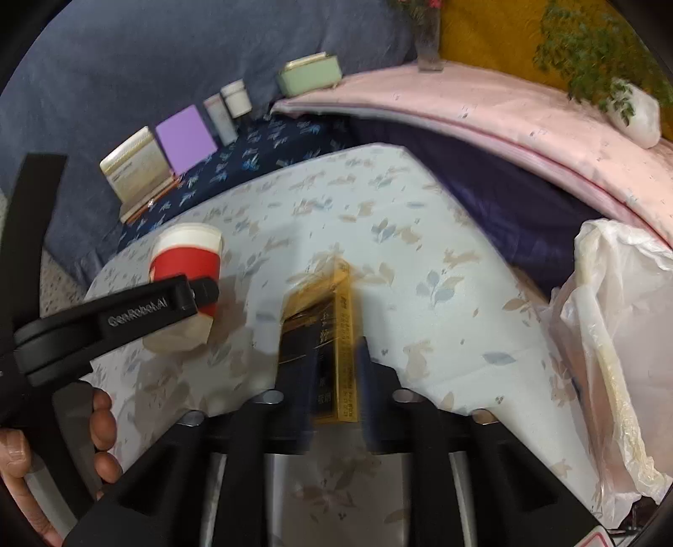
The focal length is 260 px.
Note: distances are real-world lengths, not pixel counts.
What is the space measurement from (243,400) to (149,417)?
0.333ft

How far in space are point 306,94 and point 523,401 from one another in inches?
33.16

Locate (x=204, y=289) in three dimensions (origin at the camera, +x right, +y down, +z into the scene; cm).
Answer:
(-8.4, 0.4, 14.8)

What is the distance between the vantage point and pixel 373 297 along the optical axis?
175 millimetres

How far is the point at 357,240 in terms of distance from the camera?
216mm

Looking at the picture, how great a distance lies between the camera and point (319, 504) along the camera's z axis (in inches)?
3.93

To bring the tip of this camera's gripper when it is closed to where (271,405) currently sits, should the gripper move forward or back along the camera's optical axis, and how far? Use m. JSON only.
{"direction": "back", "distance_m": 0.058}

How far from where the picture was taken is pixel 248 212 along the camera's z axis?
0.300 metres

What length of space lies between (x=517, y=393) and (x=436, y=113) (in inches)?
14.60

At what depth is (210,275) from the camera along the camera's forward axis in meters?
0.172

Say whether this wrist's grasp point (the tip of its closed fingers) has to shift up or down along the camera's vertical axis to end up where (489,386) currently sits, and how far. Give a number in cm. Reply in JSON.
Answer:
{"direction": "down", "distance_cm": 1.9}

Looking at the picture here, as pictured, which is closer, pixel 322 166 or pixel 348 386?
pixel 348 386

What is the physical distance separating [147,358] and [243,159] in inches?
21.40

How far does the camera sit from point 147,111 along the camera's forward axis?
54.5cm

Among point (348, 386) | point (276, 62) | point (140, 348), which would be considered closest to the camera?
point (348, 386)

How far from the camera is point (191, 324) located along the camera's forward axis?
152mm

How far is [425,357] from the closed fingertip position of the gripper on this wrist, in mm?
50

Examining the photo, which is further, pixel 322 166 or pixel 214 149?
pixel 214 149

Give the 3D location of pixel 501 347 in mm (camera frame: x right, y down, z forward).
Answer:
(94, 37, 126)

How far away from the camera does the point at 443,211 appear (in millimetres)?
214

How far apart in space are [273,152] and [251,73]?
1.460 ft

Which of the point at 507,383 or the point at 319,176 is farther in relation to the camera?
the point at 319,176

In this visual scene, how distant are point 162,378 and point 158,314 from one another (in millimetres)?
129

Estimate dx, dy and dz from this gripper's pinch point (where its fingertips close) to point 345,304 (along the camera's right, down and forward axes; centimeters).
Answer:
(0.2, -2.5, 0.3)

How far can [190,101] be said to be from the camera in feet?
2.058

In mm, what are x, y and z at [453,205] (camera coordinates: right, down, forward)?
(107, -73, 221)

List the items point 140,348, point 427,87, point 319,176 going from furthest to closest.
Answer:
point 427,87 > point 319,176 > point 140,348
